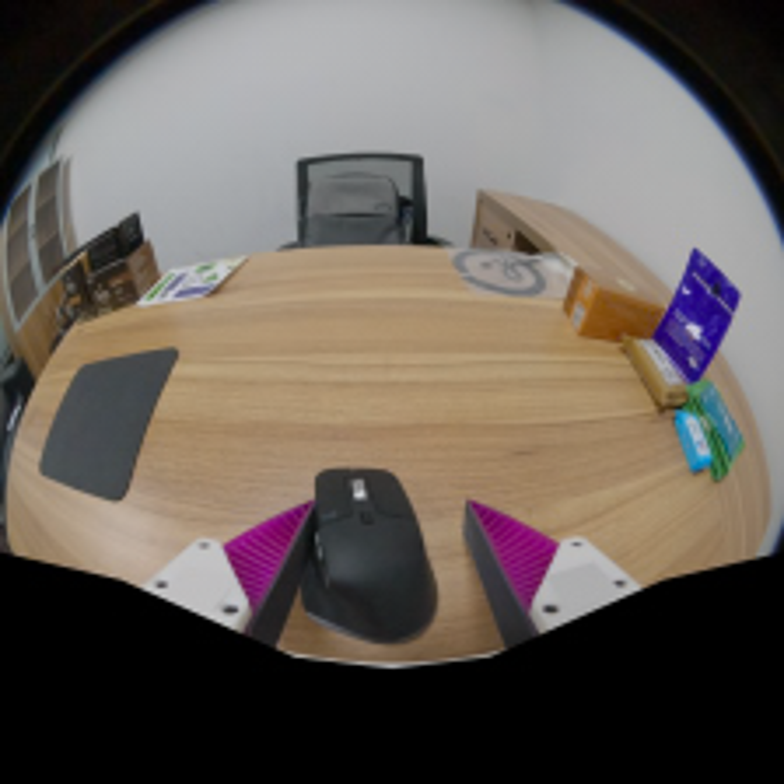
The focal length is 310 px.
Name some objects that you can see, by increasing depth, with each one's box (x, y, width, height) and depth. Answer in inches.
brown box: [564, 266, 101, 77], 12.3 in
white green paper leaflet: [136, 256, 112, 52], 17.1 in
black office chair: [280, 154, 168, 94], 29.8 in

